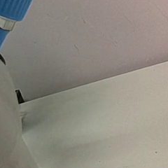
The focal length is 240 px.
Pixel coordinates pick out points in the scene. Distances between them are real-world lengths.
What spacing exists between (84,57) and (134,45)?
0.514 ft

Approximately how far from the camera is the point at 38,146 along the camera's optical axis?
1.736ft

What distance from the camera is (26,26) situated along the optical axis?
2.177ft

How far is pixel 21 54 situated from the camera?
2.289ft

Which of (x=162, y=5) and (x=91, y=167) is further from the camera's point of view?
(x=162, y=5)

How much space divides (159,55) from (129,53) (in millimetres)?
99

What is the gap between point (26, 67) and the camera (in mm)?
718

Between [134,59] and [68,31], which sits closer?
[68,31]

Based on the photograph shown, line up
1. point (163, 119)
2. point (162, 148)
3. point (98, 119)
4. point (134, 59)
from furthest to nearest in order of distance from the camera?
1. point (134, 59)
2. point (98, 119)
3. point (163, 119)
4. point (162, 148)

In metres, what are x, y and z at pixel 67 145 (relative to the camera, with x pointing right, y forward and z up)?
(-0.034, 0.505, -0.132)

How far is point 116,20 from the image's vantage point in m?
0.68

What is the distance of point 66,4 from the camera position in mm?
650

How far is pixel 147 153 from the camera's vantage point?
1.396ft

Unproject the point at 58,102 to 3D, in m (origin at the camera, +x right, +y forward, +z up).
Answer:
(-0.073, 0.685, -0.053)

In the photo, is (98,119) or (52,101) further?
(52,101)

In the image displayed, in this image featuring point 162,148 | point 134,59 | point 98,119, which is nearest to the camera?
point 162,148

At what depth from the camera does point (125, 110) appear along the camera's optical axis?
22.17 inches

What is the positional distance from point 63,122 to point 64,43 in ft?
0.78

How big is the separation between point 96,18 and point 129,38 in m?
0.12

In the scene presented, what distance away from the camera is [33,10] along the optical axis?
0.65 meters

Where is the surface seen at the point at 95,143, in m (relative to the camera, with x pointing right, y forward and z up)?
(0.025, 0.488, -0.122)

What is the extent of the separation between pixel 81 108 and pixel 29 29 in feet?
0.89

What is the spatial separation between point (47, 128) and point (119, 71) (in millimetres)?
304
